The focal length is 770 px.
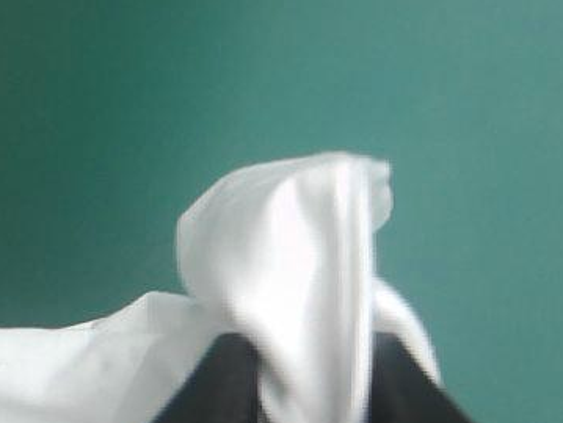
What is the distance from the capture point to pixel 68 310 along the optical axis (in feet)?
0.928

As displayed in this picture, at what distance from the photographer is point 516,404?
0.276 metres

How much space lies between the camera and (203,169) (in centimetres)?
30.2

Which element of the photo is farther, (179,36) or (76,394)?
(179,36)

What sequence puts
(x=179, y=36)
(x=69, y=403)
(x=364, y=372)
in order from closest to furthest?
(x=364, y=372), (x=69, y=403), (x=179, y=36)

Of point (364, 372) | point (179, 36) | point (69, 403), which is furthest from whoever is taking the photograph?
point (179, 36)

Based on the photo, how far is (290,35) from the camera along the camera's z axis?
1.061 feet

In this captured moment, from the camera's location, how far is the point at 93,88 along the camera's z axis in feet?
1.023

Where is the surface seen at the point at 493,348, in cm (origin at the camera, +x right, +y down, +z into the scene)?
(7.7, 5.0, 28.2)

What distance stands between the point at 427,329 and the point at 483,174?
0.067 metres

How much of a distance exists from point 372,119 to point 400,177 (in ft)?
0.089

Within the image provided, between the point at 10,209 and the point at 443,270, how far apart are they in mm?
164

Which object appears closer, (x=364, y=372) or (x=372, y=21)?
(x=364, y=372)

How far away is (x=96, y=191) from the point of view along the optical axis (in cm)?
29.7

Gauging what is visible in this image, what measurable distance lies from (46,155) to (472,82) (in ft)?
0.571

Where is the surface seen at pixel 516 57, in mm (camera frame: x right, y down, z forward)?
(99, -65, 323)

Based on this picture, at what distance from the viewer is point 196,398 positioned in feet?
0.319

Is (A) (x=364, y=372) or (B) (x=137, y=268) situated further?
(B) (x=137, y=268)

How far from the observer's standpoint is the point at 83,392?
25.6 cm

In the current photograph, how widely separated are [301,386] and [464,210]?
7.85 inches

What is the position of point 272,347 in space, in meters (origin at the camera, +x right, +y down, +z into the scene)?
(-0.001, 0.020, 0.115)

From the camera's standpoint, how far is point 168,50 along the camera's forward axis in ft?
1.046

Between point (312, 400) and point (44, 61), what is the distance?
24.2cm
